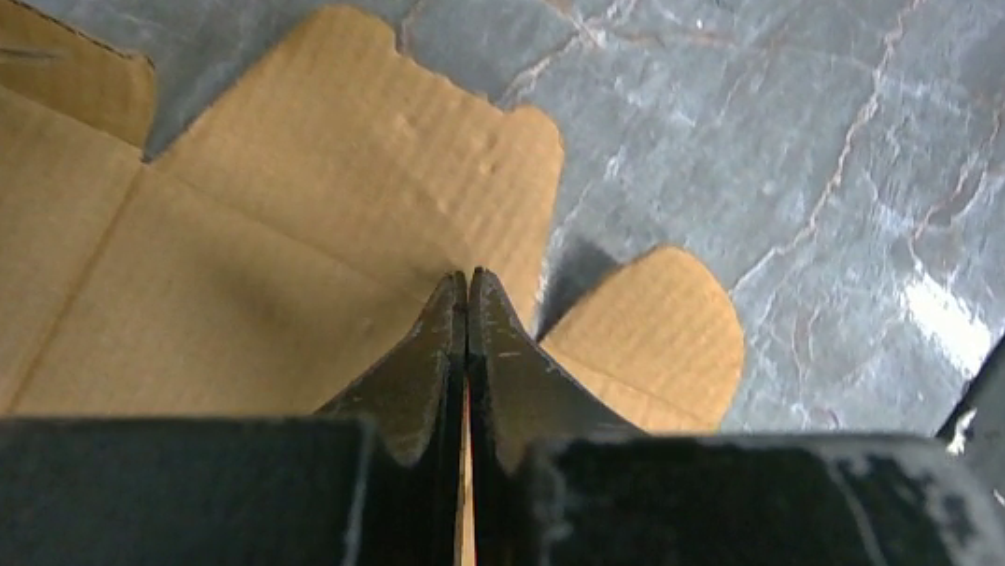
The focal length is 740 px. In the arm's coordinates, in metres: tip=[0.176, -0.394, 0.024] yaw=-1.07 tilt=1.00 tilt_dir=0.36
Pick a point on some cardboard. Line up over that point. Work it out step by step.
Cardboard: pixel (58, 273)
Spot straight below the gripper: (456, 294)
Gap right in the picture ≈ -0.079 m
Gap up in the picture ≈ 0.005 m
Picture right, in the arm's axes = (cos(yaw), sin(yaw)) = (cos(-1.07), sin(-1.07)) = (0.480, -0.877)
Picture up, in the arm's axes = (-sin(yaw), cos(yaw)) = (0.877, 0.480)
Move = gap right × picture right + gap up × picture up = -0.079 × (0.480, -0.877) + 0.005 × (0.877, 0.480) = (-0.034, 0.072) m
New position = tip + move = (0.176, -0.394) + (-0.034, 0.072) = (0.142, -0.322) m
Distance to move = √((-0.034)² + 0.072²) = 0.080 m
Lined up to begin with (within 0.02 m)? 0.080 ≥ 0.02, so no
